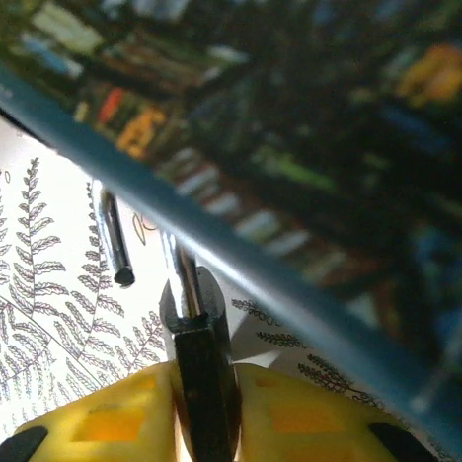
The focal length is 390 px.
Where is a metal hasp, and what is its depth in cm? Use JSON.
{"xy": [192, 303], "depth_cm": 7.7}
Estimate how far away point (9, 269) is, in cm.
13.8
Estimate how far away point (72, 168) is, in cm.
13.1
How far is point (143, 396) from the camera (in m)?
0.074
